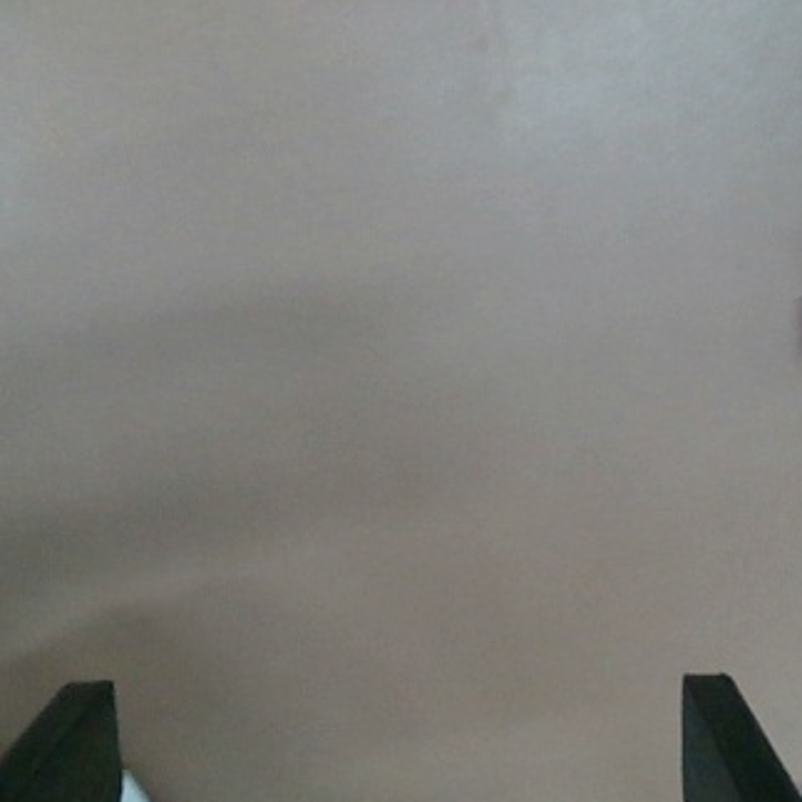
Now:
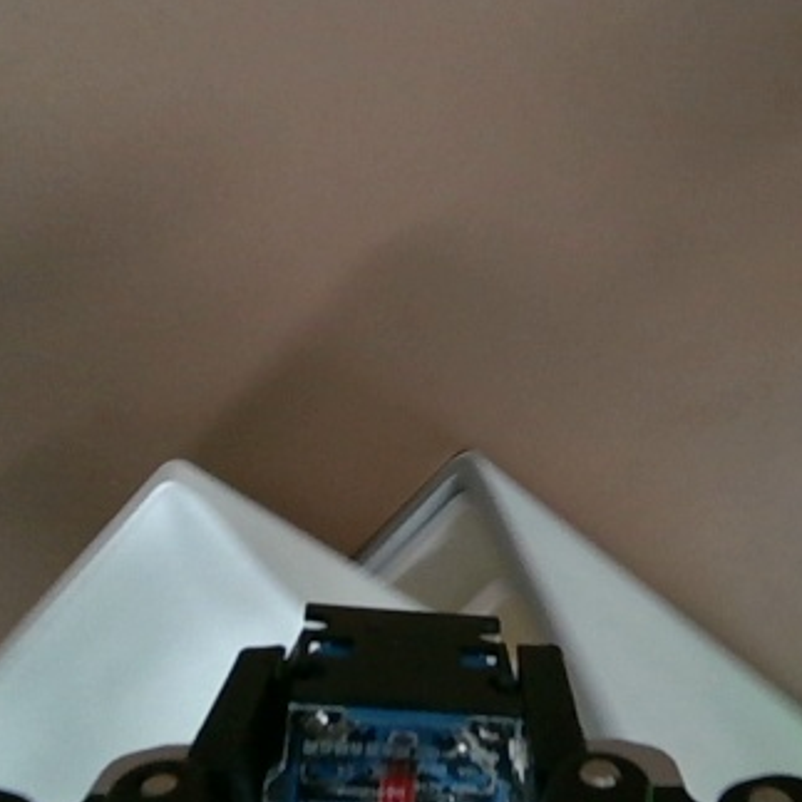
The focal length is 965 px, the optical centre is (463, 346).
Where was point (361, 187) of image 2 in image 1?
[97, 557]
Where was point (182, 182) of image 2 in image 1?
out of view
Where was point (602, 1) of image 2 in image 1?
[286, 489]
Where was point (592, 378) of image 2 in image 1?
[231, 739]
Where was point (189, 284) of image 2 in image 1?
out of view
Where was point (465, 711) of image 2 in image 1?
moved
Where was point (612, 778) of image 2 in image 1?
on the gripper
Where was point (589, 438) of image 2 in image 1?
[220, 784]
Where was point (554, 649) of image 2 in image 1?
on the gripper
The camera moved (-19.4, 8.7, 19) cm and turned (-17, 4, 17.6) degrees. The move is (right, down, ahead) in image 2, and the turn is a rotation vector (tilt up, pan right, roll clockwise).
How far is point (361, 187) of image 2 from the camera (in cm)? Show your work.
In image 1: (97, 557)
Lens distortion: small
Without the rotation = (97, 557) rotated by (17, -4, -17.6) degrees = (71, 383)
Shift in x = 71 - 361 = -290 px
Pixels from centre = 71 - 463 = -392 px
Depth = (focal length × move right - pixels from centre × move ahead) / shift = (965 × (-19.4) - (-392) × 19) / (-290) = (-18721 - (-7448)) / (-290) = -11273 / (-290) = 38.9 cm
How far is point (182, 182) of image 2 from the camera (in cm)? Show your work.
In image 1: out of view, so can't triangulate
Estimated depth ≈ 37.1 cm
